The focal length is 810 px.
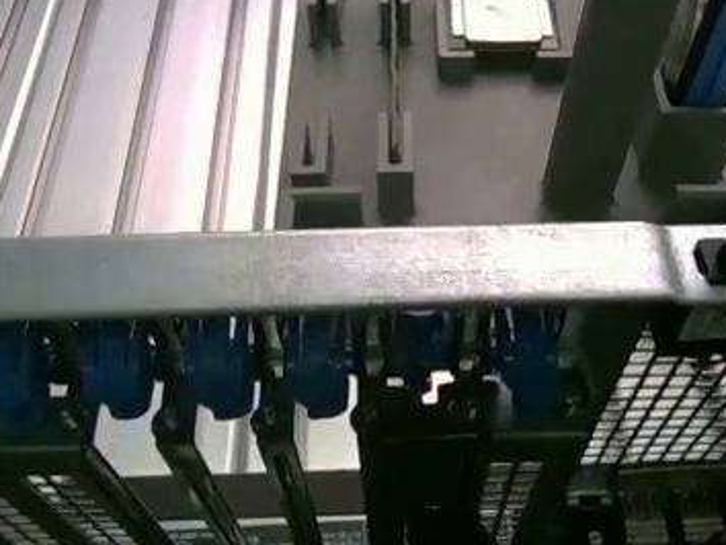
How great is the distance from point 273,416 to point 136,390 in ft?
0.09

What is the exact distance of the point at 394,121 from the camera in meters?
0.35

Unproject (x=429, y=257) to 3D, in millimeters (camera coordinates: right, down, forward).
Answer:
(11, -2, 135)

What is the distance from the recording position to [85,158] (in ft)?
1.27

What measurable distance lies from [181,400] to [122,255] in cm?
4.2

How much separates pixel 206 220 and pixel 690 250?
26.1 cm

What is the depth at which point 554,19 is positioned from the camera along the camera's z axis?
40.7cm

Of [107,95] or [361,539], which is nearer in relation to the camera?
[361,539]

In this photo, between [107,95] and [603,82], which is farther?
[107,95]

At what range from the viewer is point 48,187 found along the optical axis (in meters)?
0.38

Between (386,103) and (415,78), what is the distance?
0.02 m

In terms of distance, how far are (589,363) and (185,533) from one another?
0.12 metres

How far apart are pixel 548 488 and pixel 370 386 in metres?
0.05

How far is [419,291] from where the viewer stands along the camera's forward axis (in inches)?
5.17

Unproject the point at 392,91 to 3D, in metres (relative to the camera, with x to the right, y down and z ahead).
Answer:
(0.013, -0.080, 0.358)

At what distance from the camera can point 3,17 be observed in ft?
1.46

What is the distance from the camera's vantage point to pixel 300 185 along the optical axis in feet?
1.12

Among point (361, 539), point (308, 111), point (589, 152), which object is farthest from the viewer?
point (308, 111)

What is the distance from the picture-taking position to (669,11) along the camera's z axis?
0.871 ft

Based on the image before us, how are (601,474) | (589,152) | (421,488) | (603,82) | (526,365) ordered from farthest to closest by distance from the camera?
(589,152), (603,82), (601,474), (421,488), (526,365)

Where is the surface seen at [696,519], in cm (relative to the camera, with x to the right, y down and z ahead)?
(10.3, 7.6, 24.1)

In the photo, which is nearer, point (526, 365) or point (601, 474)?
point (526, 365)

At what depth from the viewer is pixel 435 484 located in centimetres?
18.0
